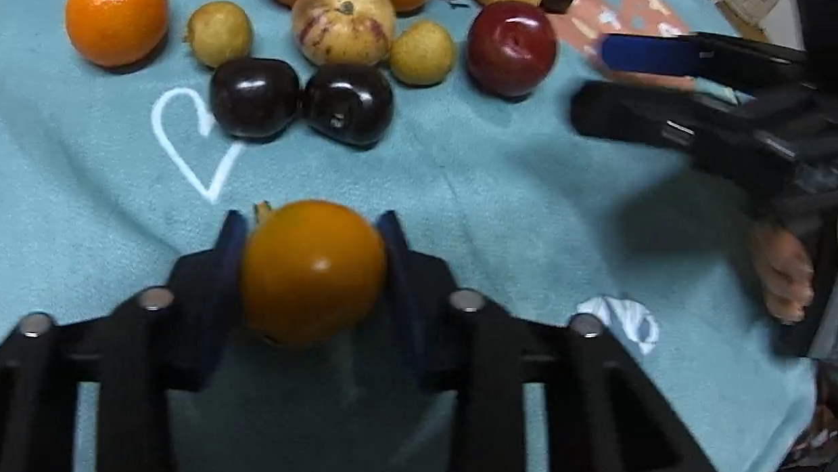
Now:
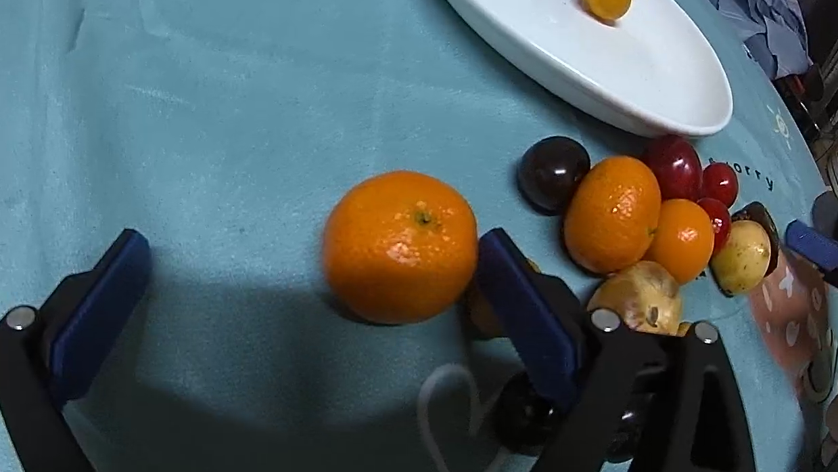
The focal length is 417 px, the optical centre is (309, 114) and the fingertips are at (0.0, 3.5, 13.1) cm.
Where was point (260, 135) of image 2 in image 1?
out of view
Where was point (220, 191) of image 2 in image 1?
[19, 34]
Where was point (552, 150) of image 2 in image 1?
out of view
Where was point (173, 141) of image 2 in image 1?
out of view
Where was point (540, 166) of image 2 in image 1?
out of view
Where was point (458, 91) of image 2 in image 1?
out of view
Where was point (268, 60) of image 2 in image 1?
out of view
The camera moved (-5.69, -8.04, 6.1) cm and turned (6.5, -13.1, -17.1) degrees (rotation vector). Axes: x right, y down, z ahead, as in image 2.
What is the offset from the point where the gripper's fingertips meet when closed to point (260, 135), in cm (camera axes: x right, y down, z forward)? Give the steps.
Match in image 1: out of view, so can't triangulate
Estimated depth ≈ 15.7 cm
Right of the camera = (x - centre x) * depth / focal length = (260 - 309) * 15.7 / 417 = -1.8 cm
Down from the camera = (y - centre y) * depth / focal length = (135 - 114) * 15.7 / 417 = 0.8 cm
Offset = (right, down, depth) - fingertips = (-1.8, 0.8, 15.7) - (0.0, 3.5, 13.1) = (-1.8, -2.7, 2.6) cm
Would the fingertips close on that exact spot? no
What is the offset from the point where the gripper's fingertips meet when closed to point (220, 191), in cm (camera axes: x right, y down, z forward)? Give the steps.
Match in image 1: (19, 34)
Lens distortion: too large to triangulate
Estimated depth ≈ 14.0 cm
Right of the camera = (x - centre x) * depth / focal length = (220 - 309) * 14.0 / 417 = -3.0 cm
Down from the camera = (y - centre y) * depth / focal length = (191 - 114) * 14.0 / 417 = 2.6 cm
Offset = (right, down, depth) - fingertips = (-3.0, 2.6, 14.0) - (0.0, 3.5, 13.1) = (-3.0, -0.9, 0.9) cm
Would the fingertips close on that exact spot? maybe
